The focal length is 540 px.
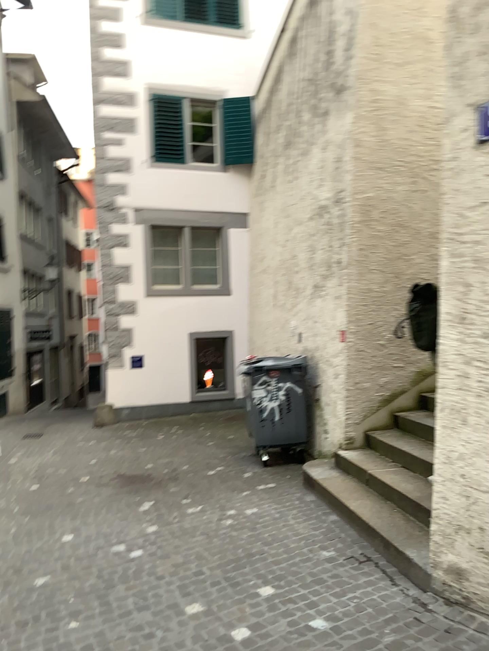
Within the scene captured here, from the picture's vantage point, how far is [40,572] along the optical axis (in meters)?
4.05

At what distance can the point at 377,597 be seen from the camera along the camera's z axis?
3223 mm

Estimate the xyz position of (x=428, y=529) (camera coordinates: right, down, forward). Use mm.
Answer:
(1265, 1427, 3756)

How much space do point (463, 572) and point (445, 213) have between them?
2.02m

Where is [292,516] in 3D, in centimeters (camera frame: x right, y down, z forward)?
(41, 167, 468)

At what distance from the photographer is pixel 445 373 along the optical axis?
3.15 metres

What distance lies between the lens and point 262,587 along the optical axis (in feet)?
11.4

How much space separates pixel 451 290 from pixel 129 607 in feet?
9.10

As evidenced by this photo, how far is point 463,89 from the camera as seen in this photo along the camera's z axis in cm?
310

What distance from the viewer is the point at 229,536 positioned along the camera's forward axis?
436 cm

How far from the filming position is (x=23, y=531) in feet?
16.2

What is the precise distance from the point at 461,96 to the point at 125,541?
4060 millimetres

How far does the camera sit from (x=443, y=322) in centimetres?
314

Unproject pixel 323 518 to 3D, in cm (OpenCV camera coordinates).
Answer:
(66, 165, 458)

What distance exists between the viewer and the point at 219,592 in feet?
11.4
